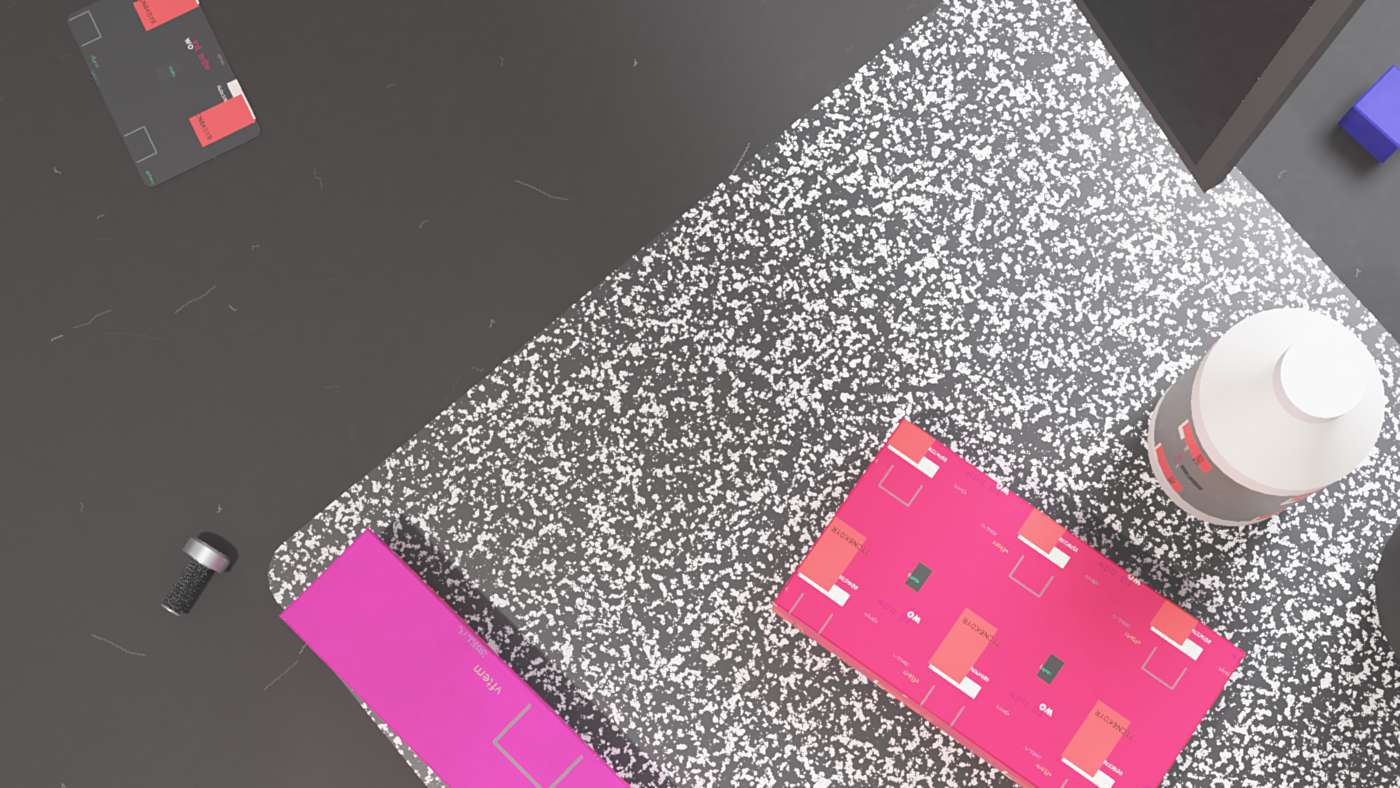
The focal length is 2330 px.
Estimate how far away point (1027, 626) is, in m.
0.914
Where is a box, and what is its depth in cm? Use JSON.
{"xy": [1004, 625], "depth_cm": 91.4}
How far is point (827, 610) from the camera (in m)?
0.916
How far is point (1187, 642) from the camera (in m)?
0.912
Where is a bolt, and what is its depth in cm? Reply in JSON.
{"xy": [195, 573], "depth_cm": 94.5}
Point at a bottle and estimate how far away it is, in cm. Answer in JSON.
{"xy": [1266, 418], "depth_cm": 83.4}
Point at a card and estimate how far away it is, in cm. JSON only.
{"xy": [164, 83], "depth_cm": 99.5}
